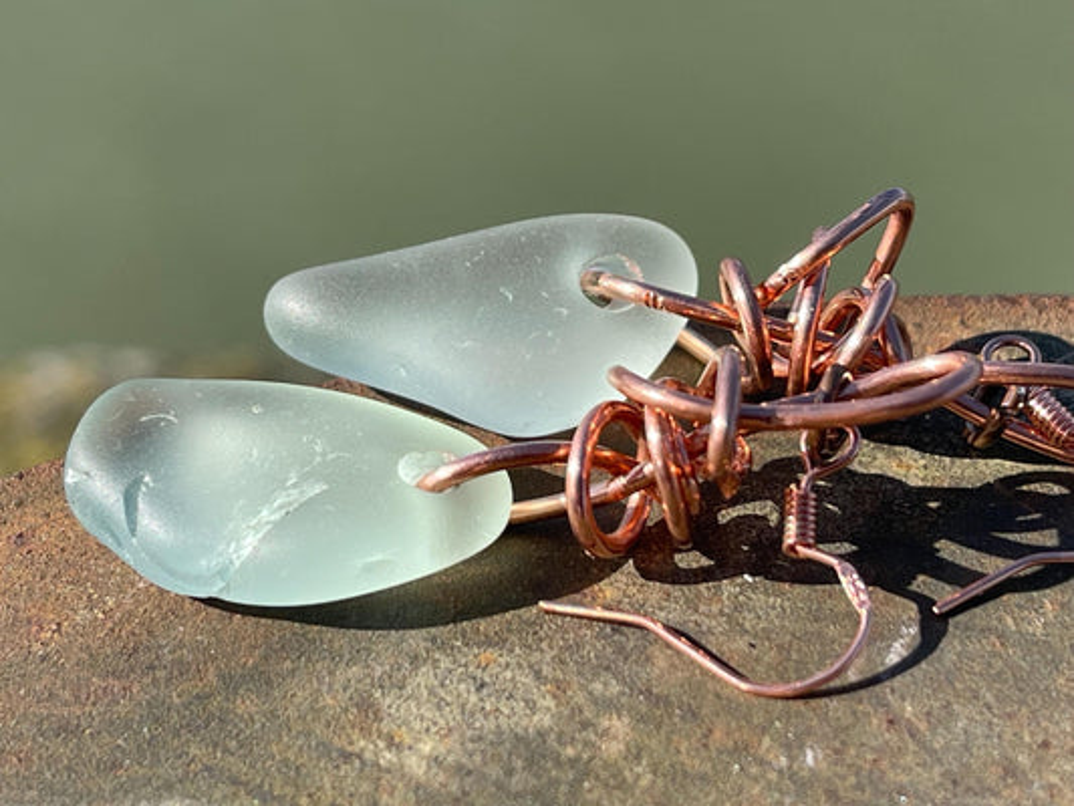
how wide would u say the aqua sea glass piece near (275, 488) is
approximately 10 mm
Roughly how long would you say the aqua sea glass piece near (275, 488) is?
approximately 20 mm
